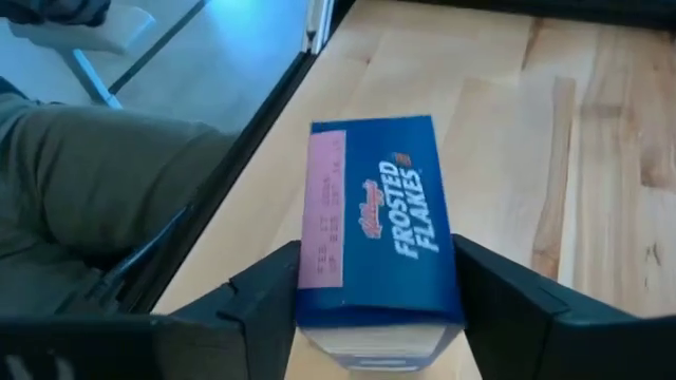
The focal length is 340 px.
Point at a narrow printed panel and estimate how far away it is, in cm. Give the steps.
Position in the image: (324, 211)
Opposite edges: (305, 209), (342, 210)
Size in pixels = √((342 − 305)² + (210 − 209)²) = 37 px
Real size ≈ 1.1 cm
Depth = focal length × real size ÷ size in pixels = 340 × 1.1 ÷ 37 = 10.1 cm
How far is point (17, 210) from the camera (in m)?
0.322
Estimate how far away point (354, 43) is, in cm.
34.1
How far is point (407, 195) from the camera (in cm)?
9.9
